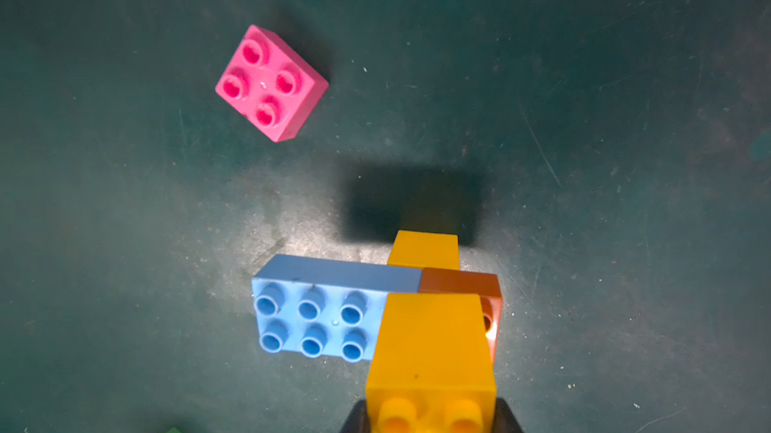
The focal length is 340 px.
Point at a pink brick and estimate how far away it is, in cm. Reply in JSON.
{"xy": [269, 84], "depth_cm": 14.4}
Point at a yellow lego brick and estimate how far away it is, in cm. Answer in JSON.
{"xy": [432, 388], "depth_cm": 8.1}
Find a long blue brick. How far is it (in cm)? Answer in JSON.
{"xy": [319, 301], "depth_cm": 12.7}
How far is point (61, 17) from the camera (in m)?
0.160
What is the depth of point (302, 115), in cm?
15.7
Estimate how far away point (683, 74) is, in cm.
15.3
